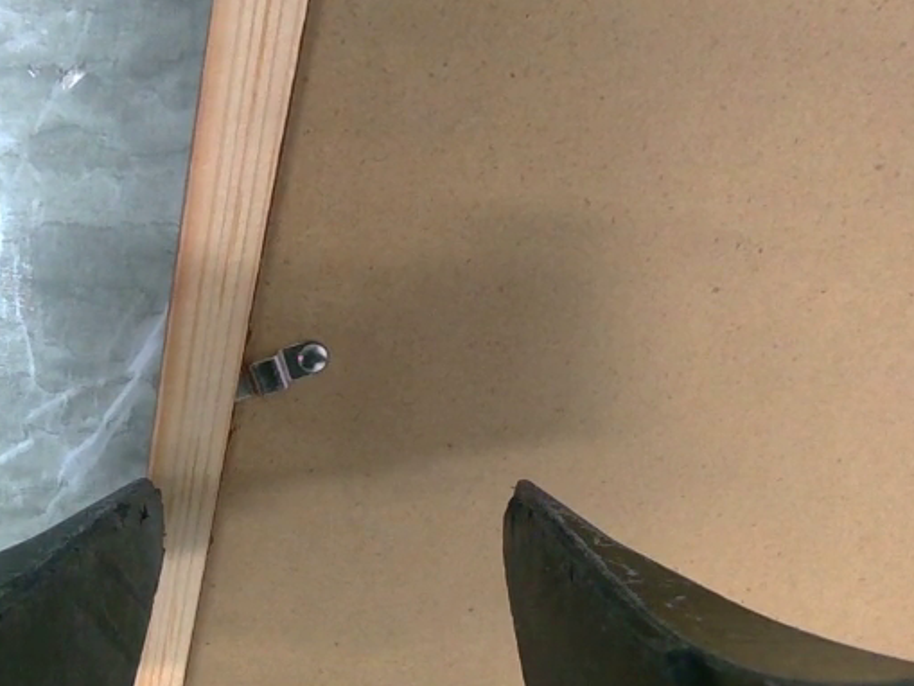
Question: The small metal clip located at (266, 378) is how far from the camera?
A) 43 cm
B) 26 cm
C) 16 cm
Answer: C)

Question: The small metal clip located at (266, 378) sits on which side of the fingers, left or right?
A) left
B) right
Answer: A)

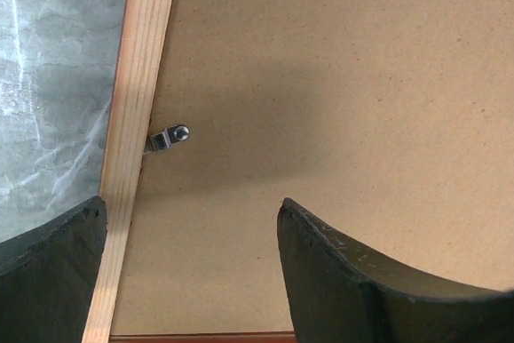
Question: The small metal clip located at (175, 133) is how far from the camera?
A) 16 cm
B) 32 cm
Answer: A)

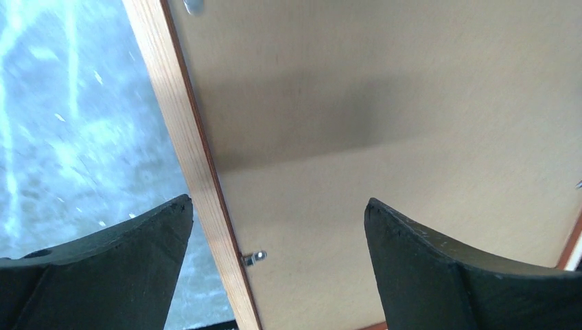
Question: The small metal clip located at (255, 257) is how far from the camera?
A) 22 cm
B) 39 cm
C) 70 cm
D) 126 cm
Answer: A)

